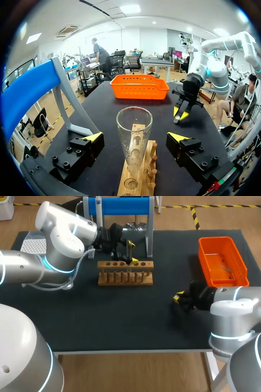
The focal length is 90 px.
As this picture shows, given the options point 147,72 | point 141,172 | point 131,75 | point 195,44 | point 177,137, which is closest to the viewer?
point 177,137

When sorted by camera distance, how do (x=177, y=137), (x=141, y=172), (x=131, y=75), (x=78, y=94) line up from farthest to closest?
(x=78, y=94), (x=131, y=75), (x=141, y=172), (x=177, y=137)

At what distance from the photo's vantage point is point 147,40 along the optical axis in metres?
3.958

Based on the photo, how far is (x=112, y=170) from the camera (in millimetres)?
173

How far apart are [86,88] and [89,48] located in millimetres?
4230

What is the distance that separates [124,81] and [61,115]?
407mm

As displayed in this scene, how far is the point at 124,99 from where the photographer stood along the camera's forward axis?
45.1cm

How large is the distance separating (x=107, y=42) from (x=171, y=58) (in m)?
3.800

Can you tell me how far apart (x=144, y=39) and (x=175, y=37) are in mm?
1925

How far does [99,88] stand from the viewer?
0.573 meters

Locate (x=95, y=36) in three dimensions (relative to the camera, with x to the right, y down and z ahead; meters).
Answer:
(-2.503, -4.195, 3.872)

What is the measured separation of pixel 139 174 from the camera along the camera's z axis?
15.0 cm

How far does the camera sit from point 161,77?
10.430ft

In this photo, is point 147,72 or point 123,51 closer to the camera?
point 123,51

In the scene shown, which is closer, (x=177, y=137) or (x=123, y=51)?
(x=177, y=137)

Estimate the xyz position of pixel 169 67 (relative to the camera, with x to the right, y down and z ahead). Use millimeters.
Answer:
(749, -738, 1635)

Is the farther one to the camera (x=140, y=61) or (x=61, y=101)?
(x=140, y=61)

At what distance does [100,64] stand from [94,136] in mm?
2201

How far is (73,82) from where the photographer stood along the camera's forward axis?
315.8cm

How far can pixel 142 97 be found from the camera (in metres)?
0.437

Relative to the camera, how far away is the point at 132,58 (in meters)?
3.399

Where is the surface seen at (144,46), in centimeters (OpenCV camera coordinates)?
(56.0, -313.7, 415.9)

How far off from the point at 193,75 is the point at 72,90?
40.1cm
